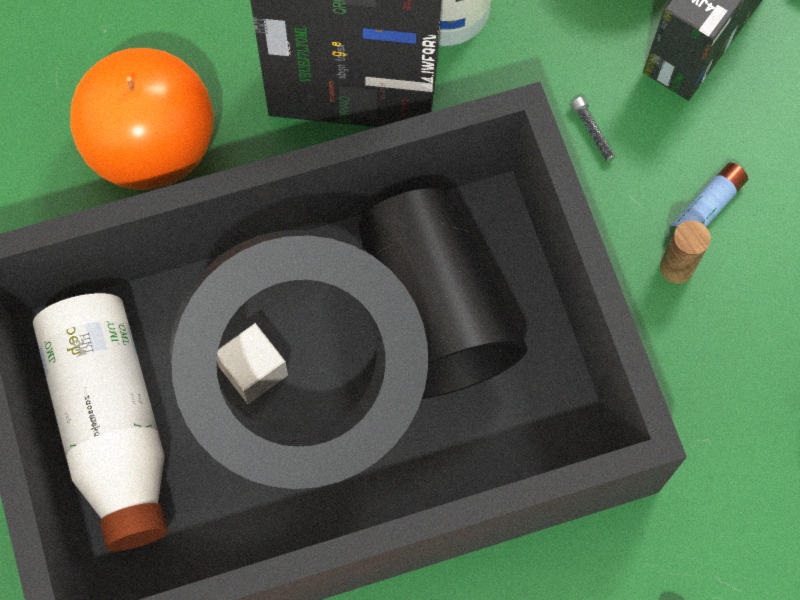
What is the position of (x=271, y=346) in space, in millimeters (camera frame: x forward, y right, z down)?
(750, -64, 23)

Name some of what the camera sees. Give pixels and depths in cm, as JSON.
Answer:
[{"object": "battery", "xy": [713, 196], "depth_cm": 79.5}, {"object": "bolt", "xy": [592, 127], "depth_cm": 81.6}]

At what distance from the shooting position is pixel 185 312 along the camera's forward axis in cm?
66.2

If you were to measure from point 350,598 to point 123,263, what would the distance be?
7.97 inches

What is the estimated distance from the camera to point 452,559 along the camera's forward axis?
0.743 meters

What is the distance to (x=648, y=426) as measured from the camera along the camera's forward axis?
27.16 inches

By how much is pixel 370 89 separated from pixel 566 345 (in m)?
0.166

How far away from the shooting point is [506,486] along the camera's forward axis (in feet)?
2.230

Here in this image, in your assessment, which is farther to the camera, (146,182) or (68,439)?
(146,182)

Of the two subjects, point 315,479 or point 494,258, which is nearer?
point 315,479

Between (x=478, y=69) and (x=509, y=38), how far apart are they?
0.026m

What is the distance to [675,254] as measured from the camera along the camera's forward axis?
30.07 inches

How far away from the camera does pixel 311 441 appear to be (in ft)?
2.258

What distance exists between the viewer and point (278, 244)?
664 mm

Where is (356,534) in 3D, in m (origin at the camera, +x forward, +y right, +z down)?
(0.672, -0.019, 0.104)

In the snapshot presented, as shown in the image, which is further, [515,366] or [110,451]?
[515,366]

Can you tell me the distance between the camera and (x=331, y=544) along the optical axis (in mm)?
670

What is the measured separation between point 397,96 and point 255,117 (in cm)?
8.7
